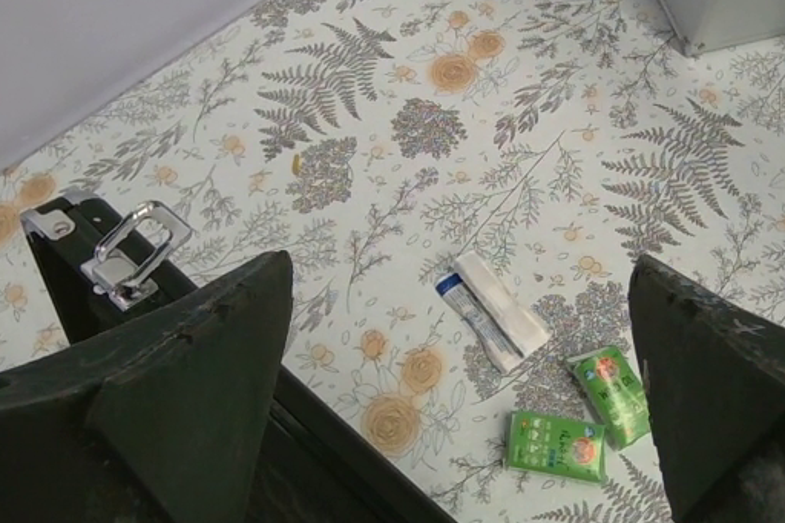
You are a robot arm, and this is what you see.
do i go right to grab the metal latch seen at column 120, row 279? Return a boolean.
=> false
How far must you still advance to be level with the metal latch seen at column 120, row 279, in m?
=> Estimated 0.049m.
